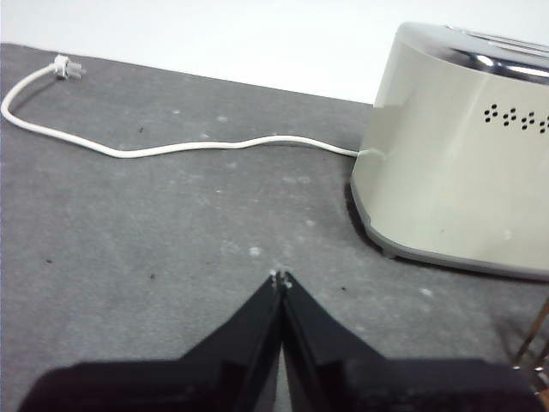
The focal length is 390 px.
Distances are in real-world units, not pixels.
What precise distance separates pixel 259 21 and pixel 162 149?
0.361 m

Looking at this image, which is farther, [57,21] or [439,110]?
[57,21]

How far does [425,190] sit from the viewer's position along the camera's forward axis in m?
0.306

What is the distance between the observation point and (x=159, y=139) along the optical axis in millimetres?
477

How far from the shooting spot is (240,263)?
31.6 centimetres

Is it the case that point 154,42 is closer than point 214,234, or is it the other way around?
point 214,234

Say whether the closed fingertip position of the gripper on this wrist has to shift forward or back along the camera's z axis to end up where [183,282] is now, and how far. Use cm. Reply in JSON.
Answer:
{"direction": "forward", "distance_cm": 15.4}

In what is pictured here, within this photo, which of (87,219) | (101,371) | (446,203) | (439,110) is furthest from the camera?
(87,219)

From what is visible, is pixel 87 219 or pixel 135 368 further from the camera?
pixel 87 219

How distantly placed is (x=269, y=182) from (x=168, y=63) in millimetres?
412

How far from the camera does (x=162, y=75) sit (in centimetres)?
68.8

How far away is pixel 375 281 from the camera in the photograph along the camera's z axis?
1.069 ft

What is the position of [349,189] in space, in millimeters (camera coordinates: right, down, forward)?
(80, -20, 454)

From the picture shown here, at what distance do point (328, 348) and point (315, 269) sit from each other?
243 mm

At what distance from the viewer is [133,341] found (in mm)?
240

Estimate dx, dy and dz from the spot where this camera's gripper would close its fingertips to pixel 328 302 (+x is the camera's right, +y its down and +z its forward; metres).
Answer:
(0.036, 0.046, 0.163)

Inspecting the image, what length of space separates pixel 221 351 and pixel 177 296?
205 mm

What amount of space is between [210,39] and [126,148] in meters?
0.344

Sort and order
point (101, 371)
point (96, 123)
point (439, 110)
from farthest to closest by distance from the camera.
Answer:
point (96, 123)
point (439, 110)
point (101, 371)

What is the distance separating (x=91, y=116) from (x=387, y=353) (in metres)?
0.442

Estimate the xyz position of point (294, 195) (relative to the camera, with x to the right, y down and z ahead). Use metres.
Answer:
(0.015, -0.012, 0.421)

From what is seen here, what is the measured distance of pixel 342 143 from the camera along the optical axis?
56.9 cm

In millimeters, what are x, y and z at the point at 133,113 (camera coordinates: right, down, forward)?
(-198, -125, 525)

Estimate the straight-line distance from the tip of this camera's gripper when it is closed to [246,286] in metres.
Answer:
0.168

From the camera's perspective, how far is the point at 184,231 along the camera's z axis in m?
0.337

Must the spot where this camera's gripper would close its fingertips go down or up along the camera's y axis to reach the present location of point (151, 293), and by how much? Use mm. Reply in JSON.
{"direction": "down", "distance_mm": 34}

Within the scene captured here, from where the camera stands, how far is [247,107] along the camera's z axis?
2.047 feet
